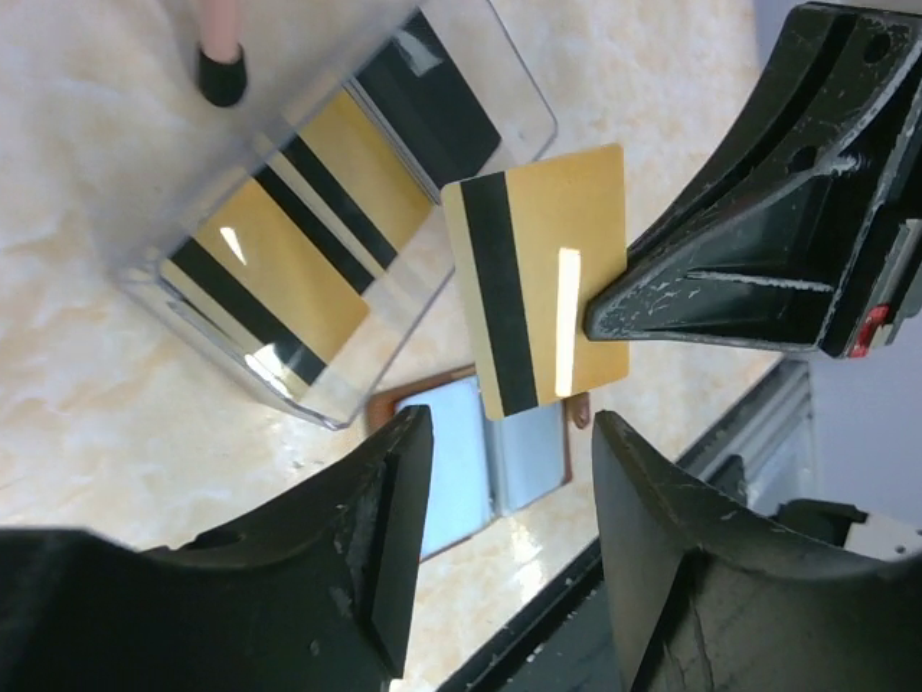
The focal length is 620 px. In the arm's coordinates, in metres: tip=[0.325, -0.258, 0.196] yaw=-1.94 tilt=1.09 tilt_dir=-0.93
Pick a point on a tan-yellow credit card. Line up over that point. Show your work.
Tan-yellow credit card: pixel (533, 215)
Going straight down, the gripper lands at: (220, 384)
Error right in the picture ≈ 0.027 m
Error up in the picture ≈ 0.055 m
Picture right, in the arm's axes = (cos(yaw), sin(yaw)) = (cos(-1.94), sin(-1.94)) = (-0.361, -0.933)
Picture up, in the arm's axes = (-sin(yaw), cos(yaw)) = (0.933, -0.361)
Move = error right × picture right + error up × picture up = 0.027 × (-0.361, -0.933) + 0.055 × (0.933, -0.361) = (0.042, -0.045) m
Goal = tip + move = (0.325, -0.258) + (0.042, -0.045) = (0.367, -0.303) m
Distance to move = √(0.042² + (-0.045)²) = 0.062 m
Lined up already (within 0.02 m)? 0.062 ≥ 0.02, so no
